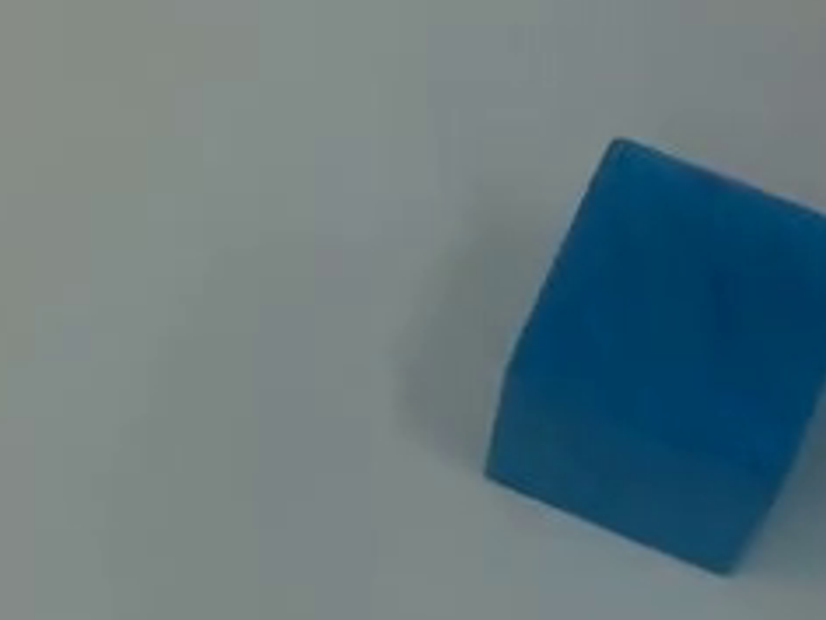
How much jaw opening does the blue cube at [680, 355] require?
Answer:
1.9 in
